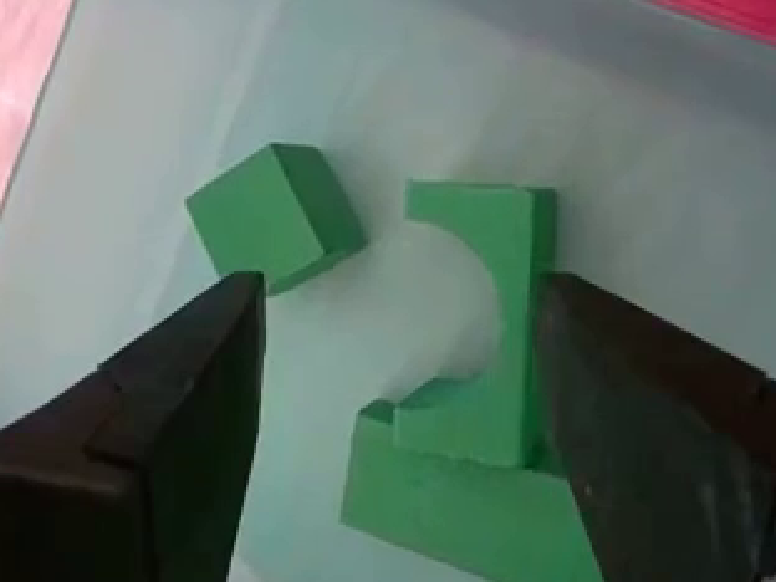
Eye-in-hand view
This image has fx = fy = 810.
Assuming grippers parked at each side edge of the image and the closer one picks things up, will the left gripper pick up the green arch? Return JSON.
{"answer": "no"}

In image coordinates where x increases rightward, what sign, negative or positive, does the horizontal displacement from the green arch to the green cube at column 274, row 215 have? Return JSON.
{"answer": "negative"}

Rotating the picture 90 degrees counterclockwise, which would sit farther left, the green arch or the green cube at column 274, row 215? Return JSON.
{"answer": "the green cube"}

